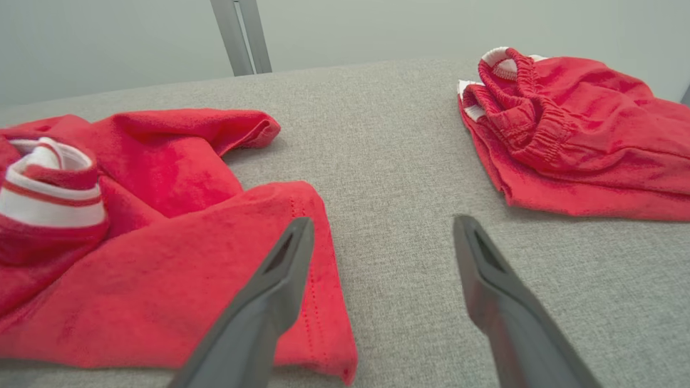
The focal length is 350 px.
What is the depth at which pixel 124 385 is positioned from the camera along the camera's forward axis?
15.8cm

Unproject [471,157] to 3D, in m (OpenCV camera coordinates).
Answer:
(0.094, -0.027, 0.253)

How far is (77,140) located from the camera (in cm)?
21.6

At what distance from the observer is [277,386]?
0.503ft

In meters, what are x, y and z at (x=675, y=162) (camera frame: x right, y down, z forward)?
(0.195, -0.019, 0.189)

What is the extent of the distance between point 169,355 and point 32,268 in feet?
0.250

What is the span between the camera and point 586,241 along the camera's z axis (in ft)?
0.630

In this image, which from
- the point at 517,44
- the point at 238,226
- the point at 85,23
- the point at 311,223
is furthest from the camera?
the point at 517,44

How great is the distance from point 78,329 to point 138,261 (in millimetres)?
39

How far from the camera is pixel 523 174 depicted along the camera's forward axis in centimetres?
22.0

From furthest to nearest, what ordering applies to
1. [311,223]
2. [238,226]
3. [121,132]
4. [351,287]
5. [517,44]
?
1. [517,44]
2. [121,132]
3. [351,287]
4. [238,226]
5. [311,223]

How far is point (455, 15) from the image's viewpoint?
0.667 metres

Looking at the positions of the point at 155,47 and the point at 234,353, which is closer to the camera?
the point at 234,353

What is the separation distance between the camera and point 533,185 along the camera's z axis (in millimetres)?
209

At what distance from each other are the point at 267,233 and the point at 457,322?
10.0 centimetres

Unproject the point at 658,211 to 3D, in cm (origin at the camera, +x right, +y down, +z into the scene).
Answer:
(19.0, 1.1, 19.5)

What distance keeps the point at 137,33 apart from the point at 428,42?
0.545 m

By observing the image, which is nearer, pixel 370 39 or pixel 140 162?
pixel 140 162

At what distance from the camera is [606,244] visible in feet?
0.622

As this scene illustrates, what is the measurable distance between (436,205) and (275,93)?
8.57 inches

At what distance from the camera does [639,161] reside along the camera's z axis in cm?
19.5

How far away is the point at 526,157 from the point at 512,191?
3.5 cm

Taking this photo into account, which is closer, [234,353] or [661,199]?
[234,353]
